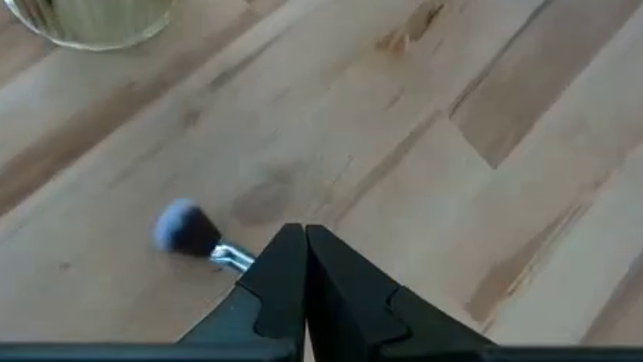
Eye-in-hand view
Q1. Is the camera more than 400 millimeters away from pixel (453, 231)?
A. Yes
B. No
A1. B.

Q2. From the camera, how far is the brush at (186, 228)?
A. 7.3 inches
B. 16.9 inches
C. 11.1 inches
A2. A.

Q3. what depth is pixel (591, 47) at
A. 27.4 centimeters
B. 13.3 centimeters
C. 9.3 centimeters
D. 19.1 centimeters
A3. A.

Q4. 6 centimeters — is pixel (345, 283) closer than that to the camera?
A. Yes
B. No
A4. B.

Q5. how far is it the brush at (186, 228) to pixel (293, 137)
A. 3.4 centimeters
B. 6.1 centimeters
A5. B.

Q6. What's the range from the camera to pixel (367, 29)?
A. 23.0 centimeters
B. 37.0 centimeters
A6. A.

